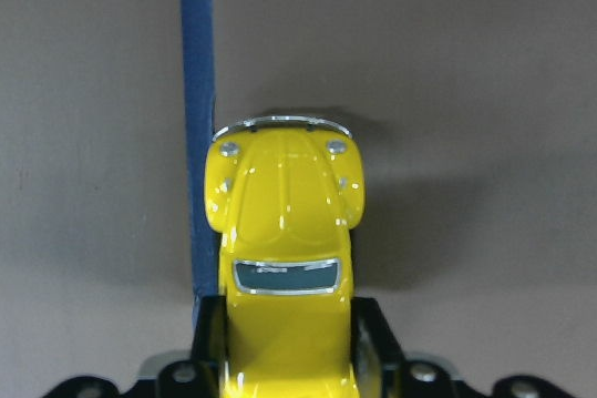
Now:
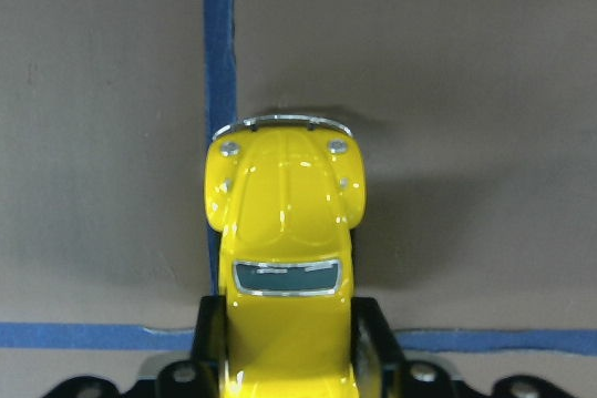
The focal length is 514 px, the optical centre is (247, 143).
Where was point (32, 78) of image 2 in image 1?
[24, 183]
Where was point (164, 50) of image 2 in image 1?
[149, 156]
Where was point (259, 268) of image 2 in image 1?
moved
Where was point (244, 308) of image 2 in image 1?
moved
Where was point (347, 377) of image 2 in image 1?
on the gripper
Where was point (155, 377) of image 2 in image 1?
on the gripper
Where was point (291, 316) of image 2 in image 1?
moved
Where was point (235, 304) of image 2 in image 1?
moved
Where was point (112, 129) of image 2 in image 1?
[100, 230]
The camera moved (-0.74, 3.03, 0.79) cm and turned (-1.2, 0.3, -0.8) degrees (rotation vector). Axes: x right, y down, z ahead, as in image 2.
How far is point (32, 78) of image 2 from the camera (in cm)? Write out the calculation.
Match in image 1: (24, 183)
Lens distortion: small
With the camera's turn undone = (24, 183) rotated by (1.2, -0.3, 0.8) degrees = (21, 169)
Disparity in y = 169 - 78 = 91 px
Pixels from centre = 169 - 143 = 26 px
Depth = (focal length · move down - pixels from centre · move ahead) / disparity = (514 · 3.03 - 26 · 0.79) / 91 = (1557.42 - 20.54) / 91 = 1536.88 / 91 = 16.9 cm
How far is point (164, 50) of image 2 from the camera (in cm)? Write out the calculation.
Match in image 1: (149, 156)
Lens distortion: small
With the camera's turn undone = (149, 156) rotated by (1.2, -0.3, 0.8) degrees = (146, 144)
Disparity in y = 144 - 50 = 94 px
Pixels from centre = 144 - 143 = 1 px
Depth = (focal length · move down - pixels from centre · move ahead) / disparity = (514 · 3.03 - 1 · 0.79) / 94 = (1557.42 - 0.79) / 94 = 1556.63 / 94 = 16.6 cm
